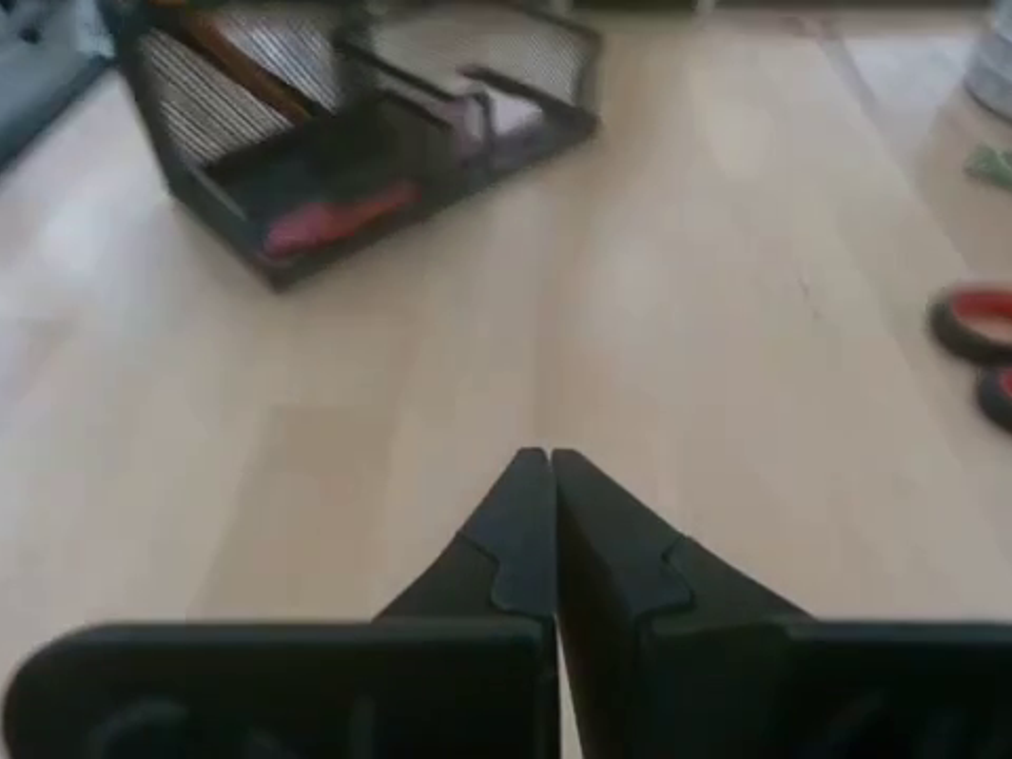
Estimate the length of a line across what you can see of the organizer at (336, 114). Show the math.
Real span ≈ 20.5 cm
Edge pixels: (153, 143), (568, 148)
Span in the image = √((568 − 153)² + (148 − 143)²) = 415 px
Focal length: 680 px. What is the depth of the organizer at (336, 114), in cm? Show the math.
Depth = focal length × real span / span in the image = 680 × 20.5 / 415 = 33.6 cm
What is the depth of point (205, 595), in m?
0.195
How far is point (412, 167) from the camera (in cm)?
30.1
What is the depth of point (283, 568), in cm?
20.1
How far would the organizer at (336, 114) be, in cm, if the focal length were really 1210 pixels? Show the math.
Depth = focal length × real span / span in the image = 1210 × 20.5 / 415 = 59.8 cm
